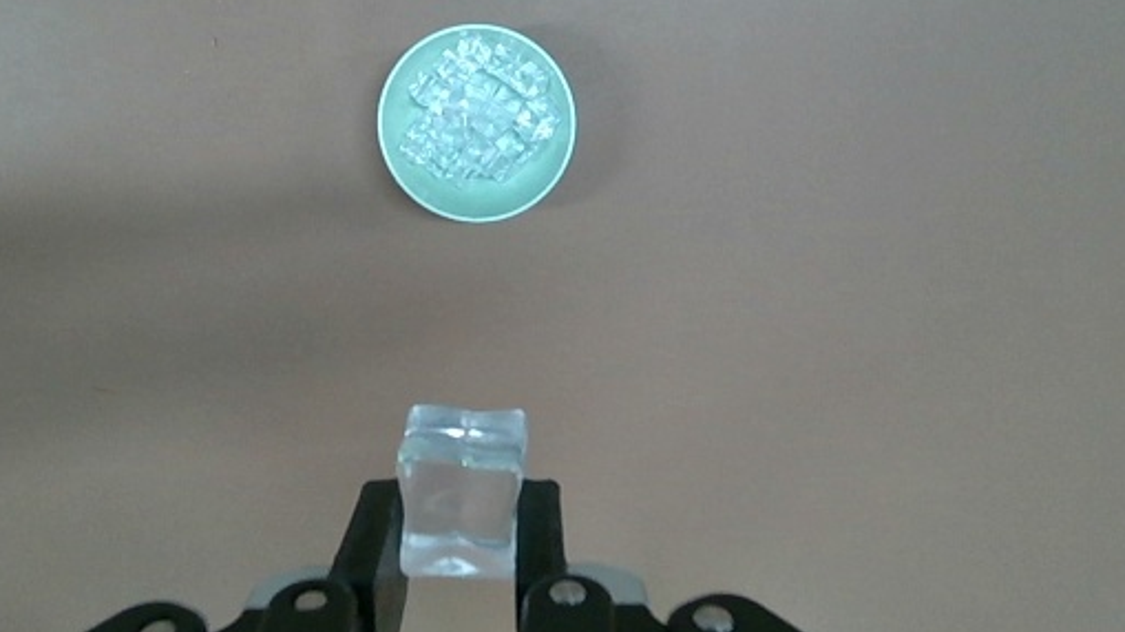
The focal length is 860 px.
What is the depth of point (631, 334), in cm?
66.4
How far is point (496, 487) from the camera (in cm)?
15.4
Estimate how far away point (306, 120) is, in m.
0.633
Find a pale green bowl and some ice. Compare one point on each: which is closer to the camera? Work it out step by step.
Pale green bowl: at (482, 199), depth: about 60.9 cm
Ice: at (458, 456), depth: about 15.7 cm
Depths: 15.7 < 60.9
Closer: ice
